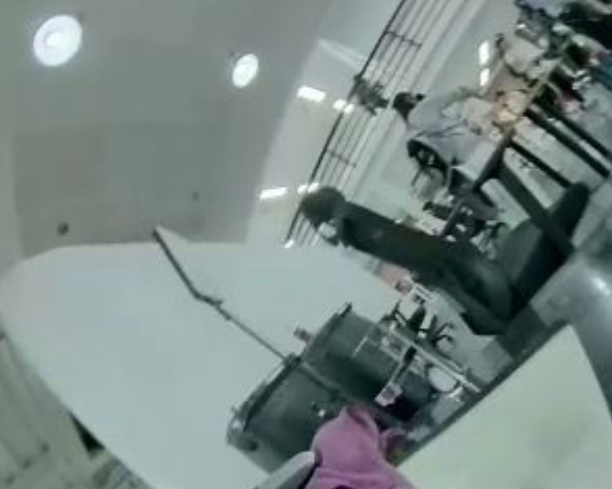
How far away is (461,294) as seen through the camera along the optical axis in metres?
0.957

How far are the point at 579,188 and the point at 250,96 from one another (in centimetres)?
569.3

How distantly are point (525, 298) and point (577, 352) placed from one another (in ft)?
2.043

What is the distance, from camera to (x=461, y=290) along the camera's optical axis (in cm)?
95.9

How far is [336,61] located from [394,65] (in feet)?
3.363

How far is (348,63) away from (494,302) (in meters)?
6.002

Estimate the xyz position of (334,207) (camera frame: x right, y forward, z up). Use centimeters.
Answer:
(8.5, 101.5, 11.7)

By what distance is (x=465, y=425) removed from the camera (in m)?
0.354

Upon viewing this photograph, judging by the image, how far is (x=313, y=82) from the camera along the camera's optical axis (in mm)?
5807

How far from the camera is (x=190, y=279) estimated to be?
4.517 feet

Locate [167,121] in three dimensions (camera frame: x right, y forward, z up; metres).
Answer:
(-2.168, 5.112, 1.978)

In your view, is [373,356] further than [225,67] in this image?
No

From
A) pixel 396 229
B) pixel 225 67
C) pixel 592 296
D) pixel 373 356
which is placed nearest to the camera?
pixel 592 296

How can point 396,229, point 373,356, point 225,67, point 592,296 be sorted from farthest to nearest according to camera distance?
point 225,67, point 373,356, point 396,229, point 592,296

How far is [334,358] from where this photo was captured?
80.14 inches

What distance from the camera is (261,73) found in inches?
217.99

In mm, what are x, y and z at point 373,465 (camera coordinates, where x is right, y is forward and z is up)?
(41, 172, -144)

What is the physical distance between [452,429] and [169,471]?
112.0cm

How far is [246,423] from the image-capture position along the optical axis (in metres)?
1.321

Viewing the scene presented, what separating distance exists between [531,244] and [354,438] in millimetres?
902

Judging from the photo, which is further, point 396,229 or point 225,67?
point 225,67

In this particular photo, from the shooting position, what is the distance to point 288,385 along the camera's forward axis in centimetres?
147.2
